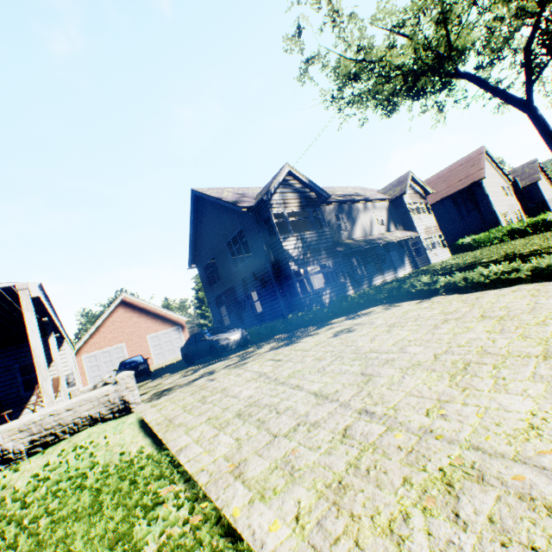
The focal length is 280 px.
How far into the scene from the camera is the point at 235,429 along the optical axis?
4.27 meters

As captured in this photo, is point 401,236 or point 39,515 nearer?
point 39,515

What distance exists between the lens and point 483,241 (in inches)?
1105

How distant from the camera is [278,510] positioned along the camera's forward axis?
8.18ft

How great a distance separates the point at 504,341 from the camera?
4656mm

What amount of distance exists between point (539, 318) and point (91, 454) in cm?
878

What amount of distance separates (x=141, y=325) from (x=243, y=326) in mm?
14332

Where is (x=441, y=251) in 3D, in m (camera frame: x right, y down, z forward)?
(15.16, -2.26, 25.33)

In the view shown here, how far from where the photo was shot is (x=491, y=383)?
11.6 ft

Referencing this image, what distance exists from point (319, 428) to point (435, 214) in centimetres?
3777

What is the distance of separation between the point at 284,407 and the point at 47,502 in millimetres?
3659

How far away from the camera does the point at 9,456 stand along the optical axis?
233 inches

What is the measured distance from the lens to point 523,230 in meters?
25.3

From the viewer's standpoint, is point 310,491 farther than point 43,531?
No

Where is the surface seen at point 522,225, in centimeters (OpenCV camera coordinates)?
(2271, -465, 2545)

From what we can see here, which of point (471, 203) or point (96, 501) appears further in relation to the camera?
point (471, 203)

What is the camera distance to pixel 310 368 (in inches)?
243

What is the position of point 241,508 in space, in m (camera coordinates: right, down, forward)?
(-0.33, 2.23, 2.64)

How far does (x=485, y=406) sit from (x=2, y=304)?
37.3 feet

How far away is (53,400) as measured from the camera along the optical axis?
22.0ft

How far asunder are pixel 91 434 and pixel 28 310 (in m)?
3.47

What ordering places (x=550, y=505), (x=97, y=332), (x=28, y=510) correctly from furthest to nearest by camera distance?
(x=97, y=332) > (x=28, y=510) > (x=550, y=505)

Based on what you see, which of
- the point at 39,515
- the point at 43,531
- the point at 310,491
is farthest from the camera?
the point at 39,515
